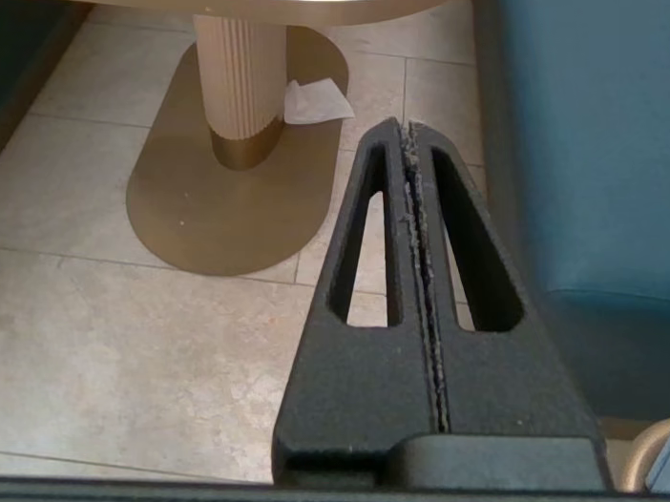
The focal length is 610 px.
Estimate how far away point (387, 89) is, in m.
1.360
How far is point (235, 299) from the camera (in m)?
1.019
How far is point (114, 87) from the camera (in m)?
1.299
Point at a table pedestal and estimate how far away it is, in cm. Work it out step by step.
Pixel: (232, 173)
Opposite edges: (149, 134), (335, 163)
Size in the image = √((335 − 149)² + (163 − 134)²) = 188 px
True size ≈ 38.0 cm
Depth = focal length × true size / size in the image = 610 × 38.0 / 188 = 123.3 cm
